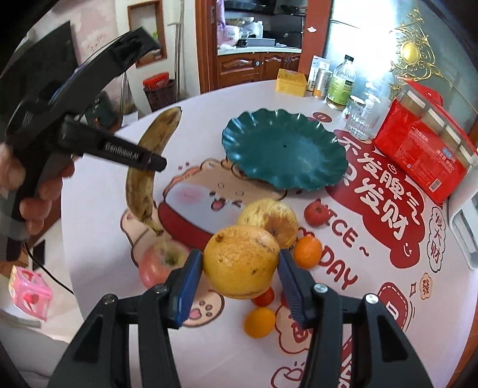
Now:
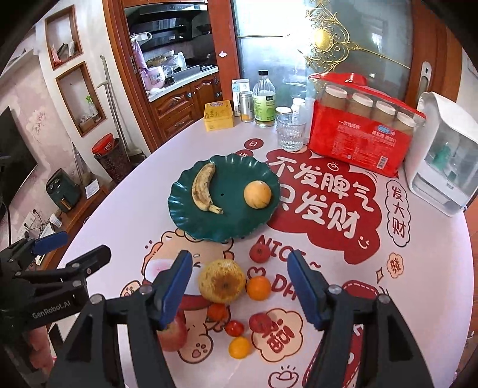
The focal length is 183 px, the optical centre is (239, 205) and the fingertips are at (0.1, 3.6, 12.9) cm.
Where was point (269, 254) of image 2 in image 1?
[325, 219]
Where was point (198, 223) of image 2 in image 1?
[253, 162]
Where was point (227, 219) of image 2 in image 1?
[286, 169]
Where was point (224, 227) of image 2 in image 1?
[282, 175]
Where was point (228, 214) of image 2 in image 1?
[288, 165]
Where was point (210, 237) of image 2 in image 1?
[266, 177]
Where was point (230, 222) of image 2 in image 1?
[290, 173]
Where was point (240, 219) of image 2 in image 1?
[301, 174]
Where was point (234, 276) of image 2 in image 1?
[289, 224]
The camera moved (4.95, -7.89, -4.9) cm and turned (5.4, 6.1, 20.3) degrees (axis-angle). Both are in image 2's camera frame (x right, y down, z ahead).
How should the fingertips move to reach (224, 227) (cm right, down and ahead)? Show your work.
In image 1: (282, 175)
Lens distortion: small
Without the rotation = (282, 175) rotated by (-5.4, -6.1, -20.3) degrees = (252, 183)
Shift in y = 183 - 227 = -44 px
Pixels from centre = 183 - 205 = -22 px
Depth = (focal length * move down - pixels from centre * move ahead) / shift = (183 * (-7.89) - (-22) * (-4.9)) / (-44) = (-1443.87 - 107.8) / (-44) = -1551.67 / (-44) = 35.3 cm
Right of the camera = (x - centre x) * depth / focal length = (224 - 239) * 35.3 / 183 = -2.9 cm
Down from the camera = (y - centre y) * depth / focal length = (227 - 205) * 35.3 / 183 = 4.2 cm
Offset = (right, down, depth) - fingertips = (-2.9, 4.2, 35.3) - (0.1, 3.6, 12.9) = (-3.0, 0.6, 22.4) cm
If I closed now, would that point be between the fingertips? no
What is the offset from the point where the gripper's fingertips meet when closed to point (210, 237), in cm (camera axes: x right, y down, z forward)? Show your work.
In image 1: (266, 177)
Lens distortion: small
Without the rotation = (266, 177) rotated by (-5.4, -6.1, -20.3) degrees = (238, 190)
Shift in y = 190 - 237 = -47 px
Pixels from centre = 190 - 205 = -15 px
Depth = (focal length * move down - pixels from centre * move ahead) / shift = (183 * (-7.89) - (-15) * (-4.9)) / (-47) = (-1443.87 - 73.5) / (-47) = -1517.37 / (-47) = 32.3 cm
Right of the camera ~ -5.3 cm
Down from the camera ~ 5.7 cm
Offset = (right, down, depth) - fingertips = (-5.3, 5.7, 32.3) - (0.1, 3.6, 12.9) = (-5.4, 2.1, 19.4) cm
If I closed now, would that point be between the fingertips? no
